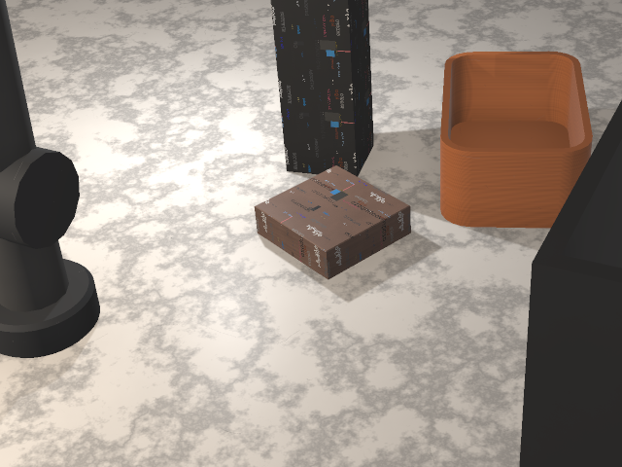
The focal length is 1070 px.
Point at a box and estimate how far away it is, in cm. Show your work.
Pixel: (332, 221)
Edge pixels: (280, 248), (388, 194)
Apparent span = √((388 − 280)² + (248 − 194)²) = 121 px
Physical span ≈ 11.2 cm
Distance from the camera = focal length × physical span / apparent span = 1070 × 11.2 / 121 = 99.0 cm
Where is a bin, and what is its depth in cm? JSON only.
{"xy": [511, 118], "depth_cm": 114.7}
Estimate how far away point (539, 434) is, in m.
0.648
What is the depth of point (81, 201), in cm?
107.9
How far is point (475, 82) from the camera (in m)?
1.128
